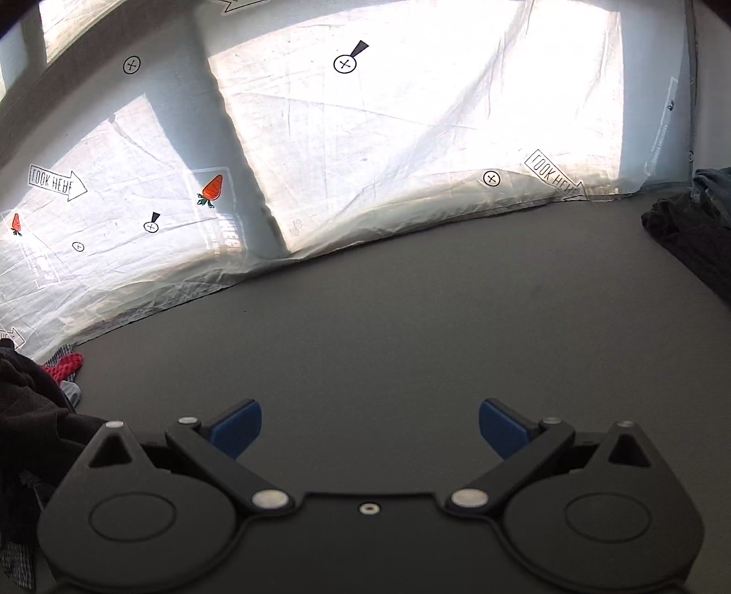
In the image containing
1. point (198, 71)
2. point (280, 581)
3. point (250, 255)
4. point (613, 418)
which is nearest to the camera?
point (280, 581)

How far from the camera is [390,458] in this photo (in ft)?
0.974

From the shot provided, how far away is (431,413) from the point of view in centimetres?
31.9

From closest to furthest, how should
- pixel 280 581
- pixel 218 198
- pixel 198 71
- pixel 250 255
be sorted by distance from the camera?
1. pixel 280 581
2. pixel 198 71
3. pixel 218 198
4. pixel 250 255

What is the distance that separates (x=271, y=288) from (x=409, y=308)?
0.755 feet

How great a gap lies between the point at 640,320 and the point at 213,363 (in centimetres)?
56.2

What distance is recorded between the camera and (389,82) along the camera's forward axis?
0.368 m

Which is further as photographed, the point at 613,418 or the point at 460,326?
the point at 460,326

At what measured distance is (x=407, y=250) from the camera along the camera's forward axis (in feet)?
1.652

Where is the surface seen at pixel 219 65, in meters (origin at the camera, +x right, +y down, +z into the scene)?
(-0.196, -0.320, 0.313)

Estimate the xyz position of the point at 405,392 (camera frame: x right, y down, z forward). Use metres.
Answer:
(0.033, 0.077, 0.343)

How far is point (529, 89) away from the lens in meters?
0.388

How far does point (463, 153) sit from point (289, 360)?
0.399 meters

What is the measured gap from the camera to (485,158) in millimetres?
488

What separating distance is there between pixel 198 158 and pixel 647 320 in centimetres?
63.7

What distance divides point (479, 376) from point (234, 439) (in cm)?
27.9

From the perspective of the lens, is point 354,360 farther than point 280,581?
Yes

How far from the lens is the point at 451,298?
1.367ft

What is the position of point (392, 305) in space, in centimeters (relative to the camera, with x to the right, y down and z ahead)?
(2.4, -1.4, 43.1)

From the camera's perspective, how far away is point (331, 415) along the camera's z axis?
343 mm

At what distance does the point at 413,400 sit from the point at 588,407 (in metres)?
0.179

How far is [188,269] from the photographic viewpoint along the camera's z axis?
56.6 cm
